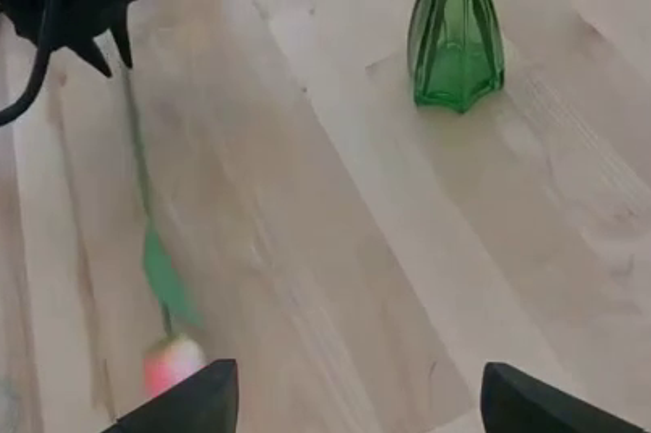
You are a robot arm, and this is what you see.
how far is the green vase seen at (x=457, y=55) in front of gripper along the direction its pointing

Approx. 26.4 centimetres.

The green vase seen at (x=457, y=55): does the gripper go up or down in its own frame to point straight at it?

Up.

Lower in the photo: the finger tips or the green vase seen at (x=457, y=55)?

The finger tips.

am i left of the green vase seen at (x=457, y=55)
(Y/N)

Y.

